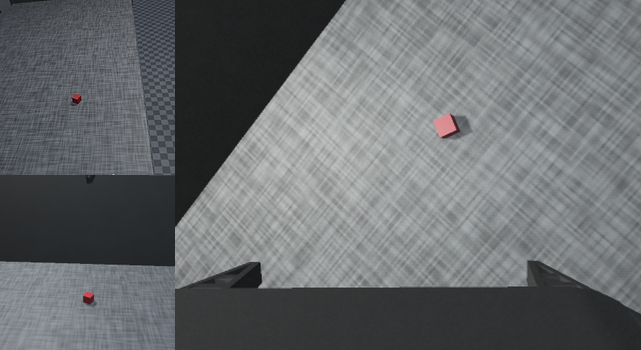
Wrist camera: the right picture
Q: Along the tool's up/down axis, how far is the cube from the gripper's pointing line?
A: 8 mm up in the tool frame.
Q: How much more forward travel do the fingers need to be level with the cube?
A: 292 mm or so.
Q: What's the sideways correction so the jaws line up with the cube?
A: Just about 7 mm right.
